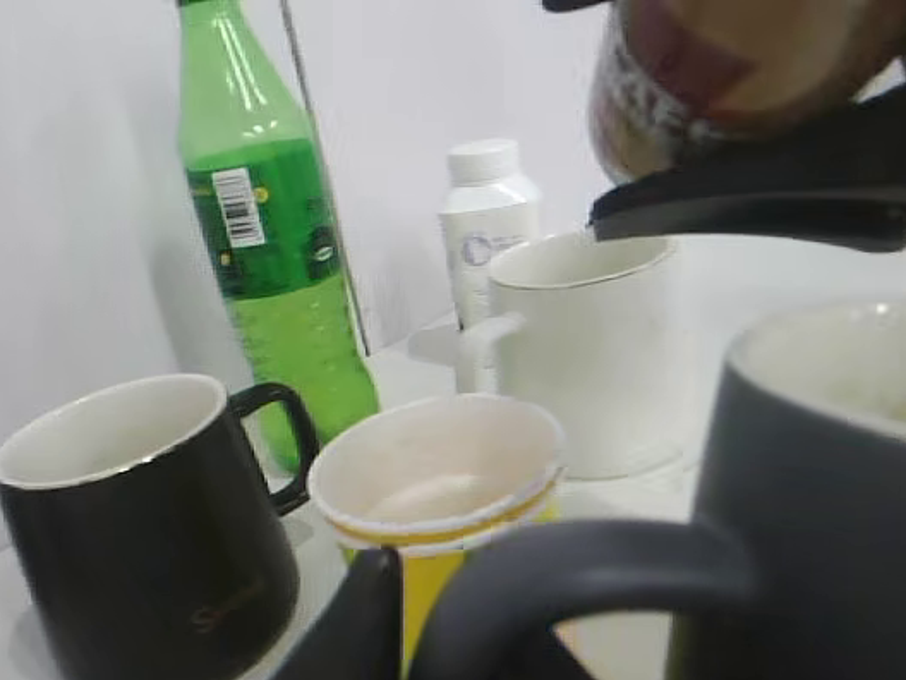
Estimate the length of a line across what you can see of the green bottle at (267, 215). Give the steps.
Actual size ≈ 6.1 cm
Edge pixels: (201, 232), (331, 200)
Apparent size = √((331 - 201)² + (232 - 200)²) = 134 px
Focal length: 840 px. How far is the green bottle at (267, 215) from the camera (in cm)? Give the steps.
Distance = focal length · actual size / apparent size = 840 · 6.1 / 134 = 38.2 cm
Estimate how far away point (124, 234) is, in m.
0.438
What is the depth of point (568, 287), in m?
0.336
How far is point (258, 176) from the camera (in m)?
0.365
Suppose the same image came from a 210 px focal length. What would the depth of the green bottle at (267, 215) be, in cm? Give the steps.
Distance = focal length · actual size / apparent size = 210 · 6.1 / 134 = 9.6 cm
